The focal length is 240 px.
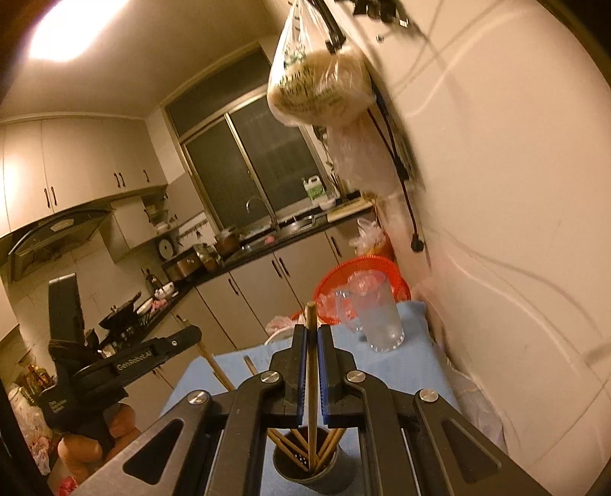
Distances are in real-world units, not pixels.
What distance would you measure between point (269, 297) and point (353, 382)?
5.241 feet

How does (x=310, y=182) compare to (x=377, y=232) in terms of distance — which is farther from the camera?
(x=310, y=182)

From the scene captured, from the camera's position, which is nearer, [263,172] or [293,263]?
[293,263]

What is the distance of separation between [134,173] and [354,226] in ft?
5.955

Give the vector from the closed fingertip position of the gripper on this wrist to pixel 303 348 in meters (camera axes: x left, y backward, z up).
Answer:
(0.003, 0.030, 0.002)

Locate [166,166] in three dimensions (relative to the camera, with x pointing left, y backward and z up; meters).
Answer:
(1.378, -1.810, 0.996)

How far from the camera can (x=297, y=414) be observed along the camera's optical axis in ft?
0.212

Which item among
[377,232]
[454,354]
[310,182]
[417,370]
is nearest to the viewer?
[417,370]

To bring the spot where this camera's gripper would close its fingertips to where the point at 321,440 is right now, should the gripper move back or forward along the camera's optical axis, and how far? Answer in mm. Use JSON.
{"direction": "forward", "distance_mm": 103}

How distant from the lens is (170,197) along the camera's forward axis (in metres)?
1.917

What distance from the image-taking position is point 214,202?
6.647 feet

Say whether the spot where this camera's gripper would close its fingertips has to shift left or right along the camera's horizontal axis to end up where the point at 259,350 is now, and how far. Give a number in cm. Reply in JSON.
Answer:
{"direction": "left", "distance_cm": 13.6}

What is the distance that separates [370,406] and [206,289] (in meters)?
1.783

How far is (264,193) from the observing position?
196.7cm

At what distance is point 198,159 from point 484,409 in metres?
2.477

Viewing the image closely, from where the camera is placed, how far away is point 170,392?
1066 millimetres

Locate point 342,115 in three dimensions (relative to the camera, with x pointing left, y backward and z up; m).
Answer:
(-0.070, -0.407, 0.318)

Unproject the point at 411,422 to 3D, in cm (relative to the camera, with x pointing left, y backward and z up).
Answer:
(-3.4, -6.1, -5.2)

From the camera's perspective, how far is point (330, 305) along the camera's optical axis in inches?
29.05

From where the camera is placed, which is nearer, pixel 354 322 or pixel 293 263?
pixel 354 322

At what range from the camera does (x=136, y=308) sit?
1.429m

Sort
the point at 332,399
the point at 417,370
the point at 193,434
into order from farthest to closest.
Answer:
the point at 417,370, the point at 332,399, the point at 193,434

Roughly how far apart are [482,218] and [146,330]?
4.935ft

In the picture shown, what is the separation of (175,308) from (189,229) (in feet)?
3.114

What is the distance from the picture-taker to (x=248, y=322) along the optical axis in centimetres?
175.2

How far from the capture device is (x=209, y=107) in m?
1.655

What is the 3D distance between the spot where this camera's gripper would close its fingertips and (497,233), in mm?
264
